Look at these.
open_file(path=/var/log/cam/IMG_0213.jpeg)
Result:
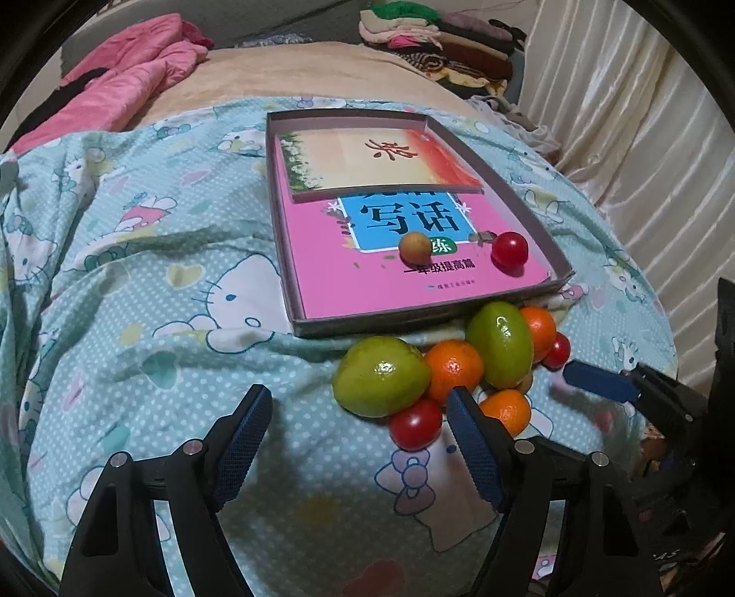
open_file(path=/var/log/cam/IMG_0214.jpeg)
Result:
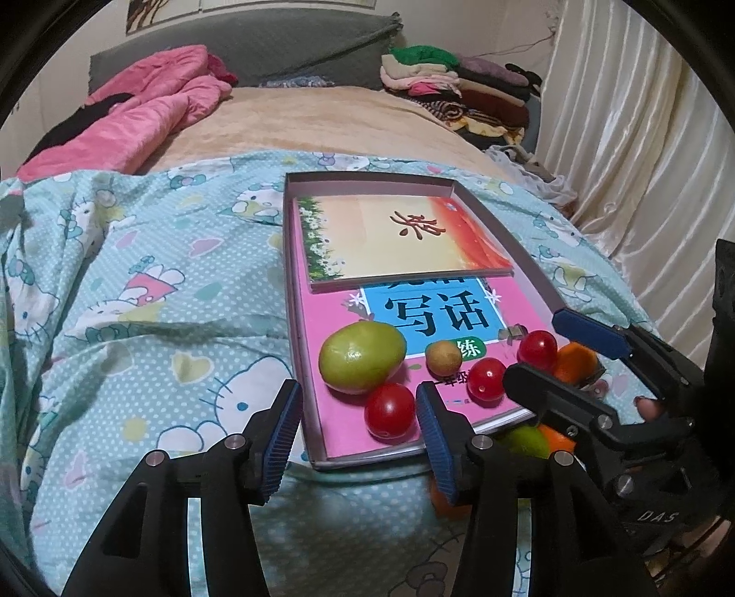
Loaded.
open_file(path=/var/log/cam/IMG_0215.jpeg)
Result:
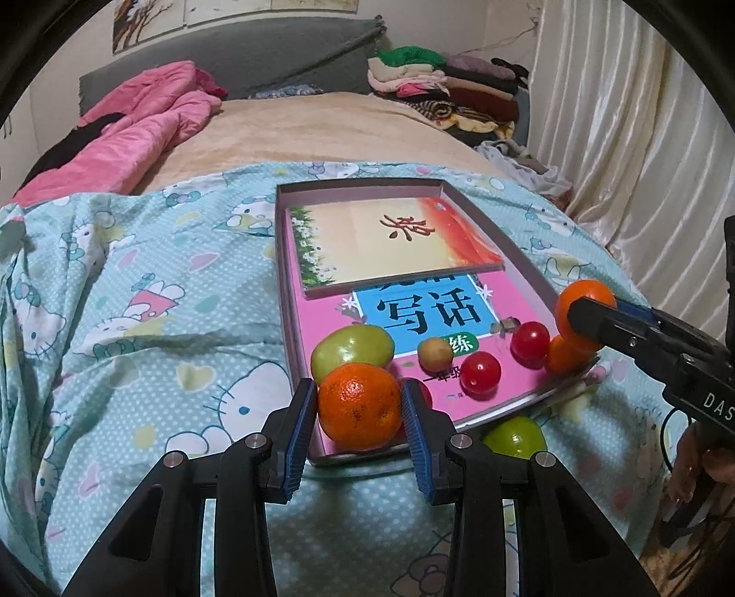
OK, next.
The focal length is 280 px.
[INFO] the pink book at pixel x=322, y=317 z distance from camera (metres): 0.214
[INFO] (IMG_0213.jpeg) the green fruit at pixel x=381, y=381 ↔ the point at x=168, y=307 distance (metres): 0.145
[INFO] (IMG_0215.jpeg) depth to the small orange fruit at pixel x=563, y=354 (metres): 0.169
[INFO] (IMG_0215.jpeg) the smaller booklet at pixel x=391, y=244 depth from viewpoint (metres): 0.266
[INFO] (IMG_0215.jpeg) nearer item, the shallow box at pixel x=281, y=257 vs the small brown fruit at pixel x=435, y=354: small brown fruit
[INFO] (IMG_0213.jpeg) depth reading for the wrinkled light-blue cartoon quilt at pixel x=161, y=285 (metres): 0.166
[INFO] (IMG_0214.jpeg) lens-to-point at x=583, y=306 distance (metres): 0.249
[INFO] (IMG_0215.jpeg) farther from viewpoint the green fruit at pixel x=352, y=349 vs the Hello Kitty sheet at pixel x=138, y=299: Hello Kitty sheet
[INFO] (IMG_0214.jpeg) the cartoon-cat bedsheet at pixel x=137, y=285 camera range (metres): 0.185
